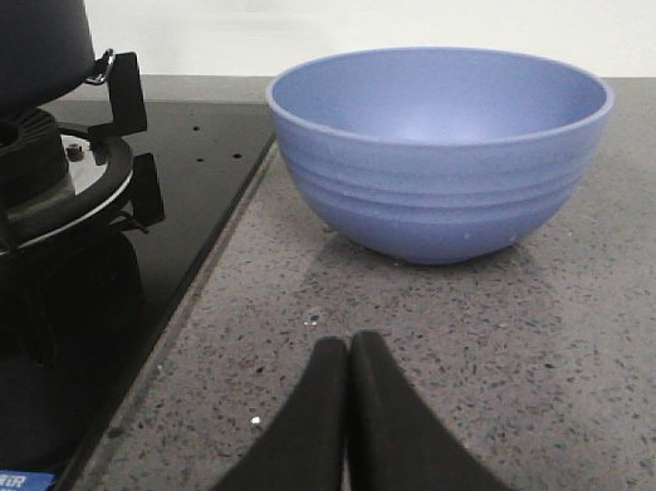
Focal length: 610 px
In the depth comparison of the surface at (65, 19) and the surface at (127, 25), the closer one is the surface at (65, 19).
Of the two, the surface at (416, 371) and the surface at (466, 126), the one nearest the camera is the surface at (416, 371).
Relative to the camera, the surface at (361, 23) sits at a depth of 55.0cm.
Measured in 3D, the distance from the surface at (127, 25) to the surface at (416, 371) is 47.9cm.
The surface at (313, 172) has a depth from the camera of 24.2cm.
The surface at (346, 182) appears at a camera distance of 23.1cm.
